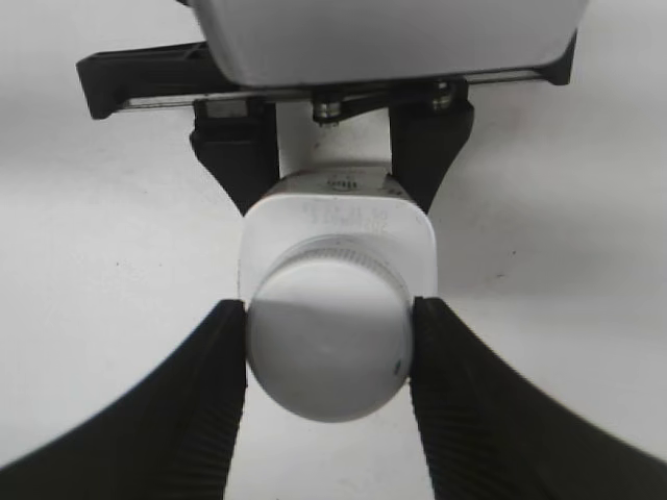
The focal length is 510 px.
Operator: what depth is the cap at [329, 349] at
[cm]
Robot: 11.2 centimetres, roughly.
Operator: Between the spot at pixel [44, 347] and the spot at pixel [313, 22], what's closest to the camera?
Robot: It looks like the spot at pixel [313, 22] is nearer.
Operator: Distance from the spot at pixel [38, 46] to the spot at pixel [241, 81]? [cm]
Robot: 19.0 centimetres
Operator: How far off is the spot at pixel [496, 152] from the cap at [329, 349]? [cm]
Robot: Just about 16.1 centimetres.
